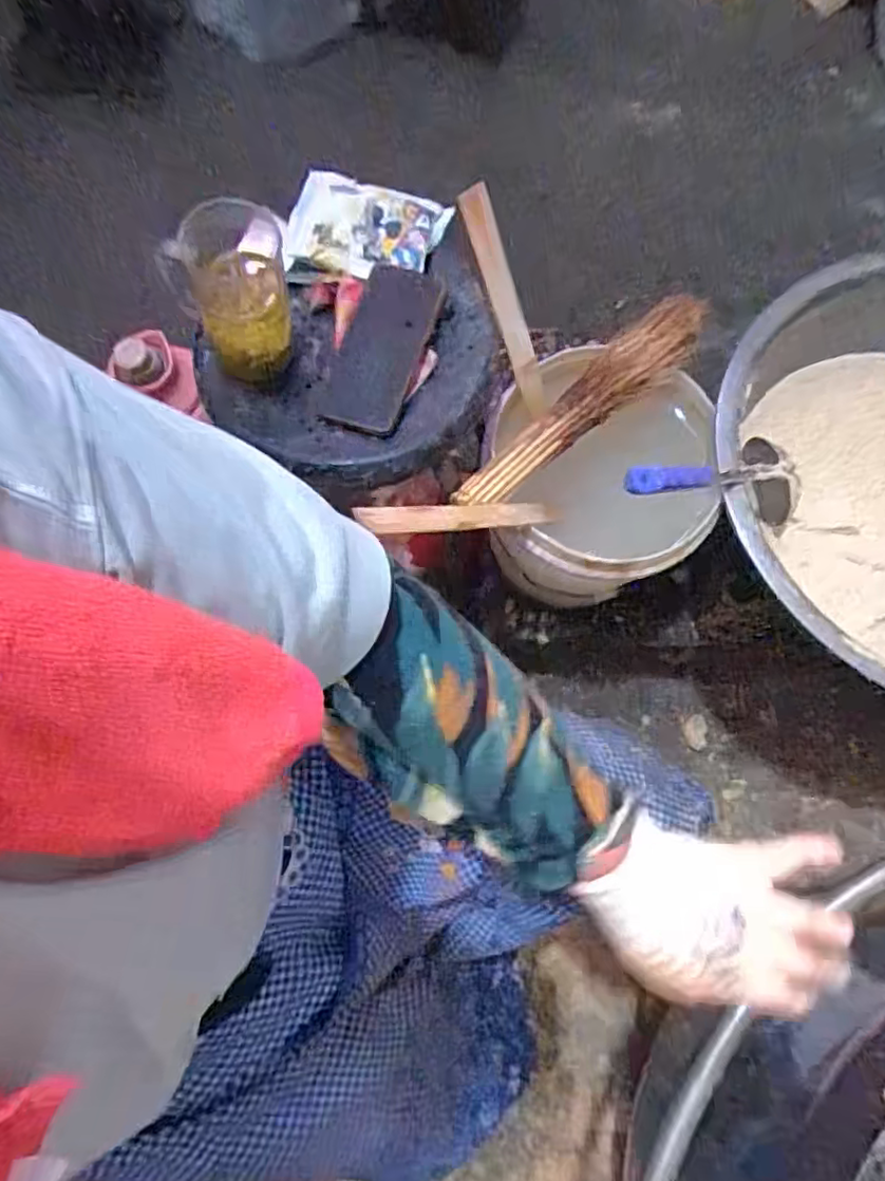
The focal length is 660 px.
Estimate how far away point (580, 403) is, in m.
0.664
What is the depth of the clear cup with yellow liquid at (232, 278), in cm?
60.6
